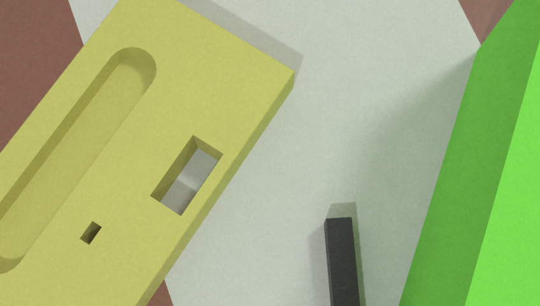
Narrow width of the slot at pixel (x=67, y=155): 1.1in
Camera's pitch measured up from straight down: 15°
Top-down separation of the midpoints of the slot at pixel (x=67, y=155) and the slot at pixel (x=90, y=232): 1.7in
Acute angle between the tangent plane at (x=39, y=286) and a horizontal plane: 0°
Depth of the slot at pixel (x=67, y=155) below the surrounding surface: 0.5in
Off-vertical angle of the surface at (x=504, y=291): 90°
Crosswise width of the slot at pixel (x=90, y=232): 0.2in
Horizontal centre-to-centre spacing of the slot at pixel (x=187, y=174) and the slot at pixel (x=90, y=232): 2.2in
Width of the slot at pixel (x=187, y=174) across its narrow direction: 0.8in
